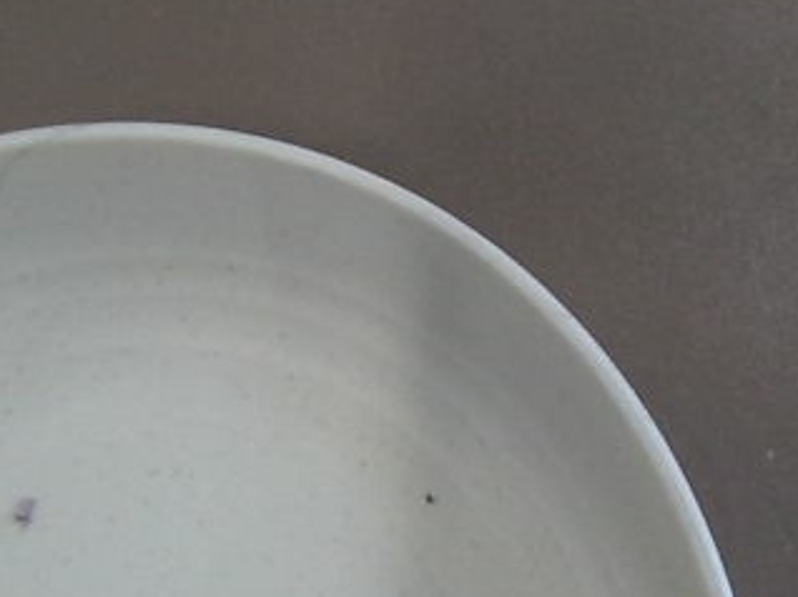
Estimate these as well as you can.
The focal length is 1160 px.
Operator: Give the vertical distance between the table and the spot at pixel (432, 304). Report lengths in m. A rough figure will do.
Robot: Roughly 0.02 meters.
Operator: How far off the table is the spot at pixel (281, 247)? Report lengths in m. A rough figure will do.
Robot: Roughly 0.02 meters.
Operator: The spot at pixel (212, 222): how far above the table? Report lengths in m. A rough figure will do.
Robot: Roughly 0.02 meters.
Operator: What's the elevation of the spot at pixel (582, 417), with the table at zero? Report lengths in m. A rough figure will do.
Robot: Roughly 0.02 meters.
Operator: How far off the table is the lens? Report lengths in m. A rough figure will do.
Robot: Roughly 0.18 meters.
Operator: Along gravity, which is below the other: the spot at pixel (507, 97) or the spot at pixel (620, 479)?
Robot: The spot at pixel (507, 97).
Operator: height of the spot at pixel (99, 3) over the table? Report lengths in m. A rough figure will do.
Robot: Roughly 0.00 meters.
